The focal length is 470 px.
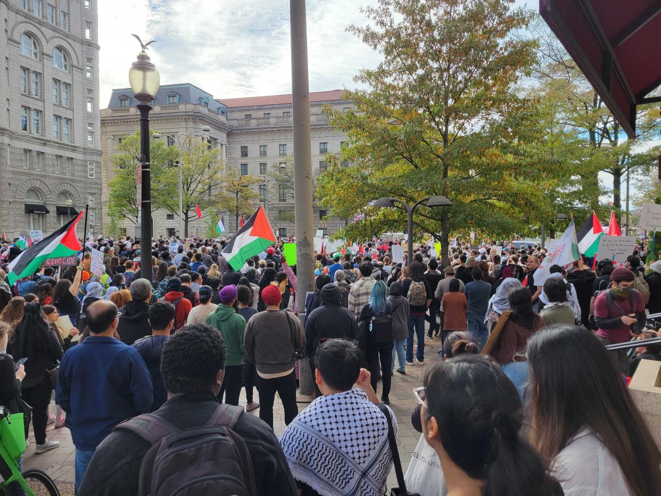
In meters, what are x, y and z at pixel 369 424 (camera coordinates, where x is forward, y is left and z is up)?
(2.57, -0.21, -0.96)

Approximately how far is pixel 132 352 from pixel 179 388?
1.57m

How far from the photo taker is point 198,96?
72.2 m

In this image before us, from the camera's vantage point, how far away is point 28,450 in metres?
5.32

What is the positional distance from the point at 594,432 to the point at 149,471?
5.61 ft

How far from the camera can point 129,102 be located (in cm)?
7362

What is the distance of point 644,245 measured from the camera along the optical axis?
1981 centimetres

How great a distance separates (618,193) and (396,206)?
15473 mm

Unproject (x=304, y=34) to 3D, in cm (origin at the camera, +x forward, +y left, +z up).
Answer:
(675, 37, 308)

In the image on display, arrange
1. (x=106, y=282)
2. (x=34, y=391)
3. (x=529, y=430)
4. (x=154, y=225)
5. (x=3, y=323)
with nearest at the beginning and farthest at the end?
1. (x=529, y=430)
2. (x=3, y=323)
3. (x=34, y=391)
4. (x=106, y=282)
5. (x=154, y=225)

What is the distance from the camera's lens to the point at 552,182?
515 inches

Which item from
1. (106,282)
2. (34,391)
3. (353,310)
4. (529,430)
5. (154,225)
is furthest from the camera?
(154,225)

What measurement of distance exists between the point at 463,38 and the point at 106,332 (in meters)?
10.6

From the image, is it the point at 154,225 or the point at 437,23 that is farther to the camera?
the point at 154,225

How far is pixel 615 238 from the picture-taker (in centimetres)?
980

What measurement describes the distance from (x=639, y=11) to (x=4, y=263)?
15.6 metres

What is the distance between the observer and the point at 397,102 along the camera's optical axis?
38.9 feet

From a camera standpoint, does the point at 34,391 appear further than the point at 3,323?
Yes

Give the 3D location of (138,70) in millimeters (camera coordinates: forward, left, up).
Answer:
(6570, 2687, 2485)

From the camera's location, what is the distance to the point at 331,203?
13188 millimetres

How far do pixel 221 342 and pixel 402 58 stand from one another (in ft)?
35.6

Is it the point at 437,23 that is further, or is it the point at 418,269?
the point at 437,23

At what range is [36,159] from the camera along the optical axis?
46719 mm
